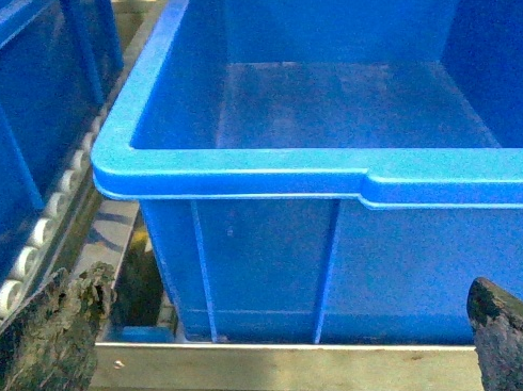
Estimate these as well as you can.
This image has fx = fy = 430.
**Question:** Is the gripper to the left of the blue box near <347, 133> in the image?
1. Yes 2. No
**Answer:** 1. Yes

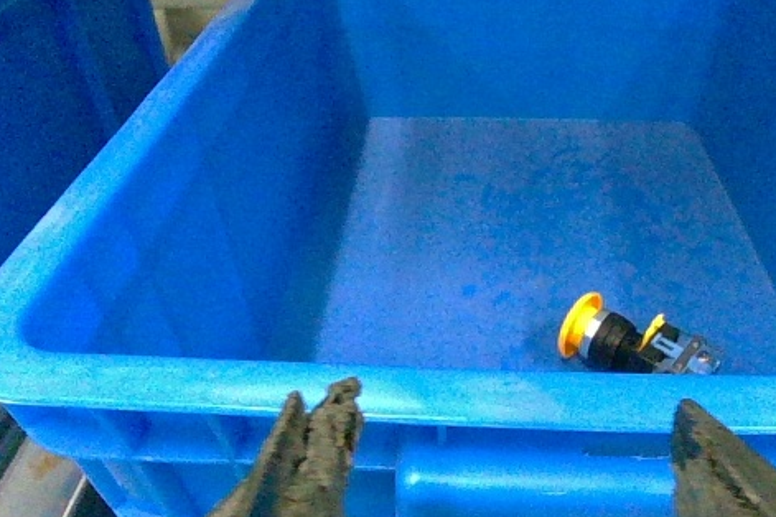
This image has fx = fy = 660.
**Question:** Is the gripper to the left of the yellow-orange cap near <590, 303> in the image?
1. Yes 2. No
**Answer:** 1. Yes

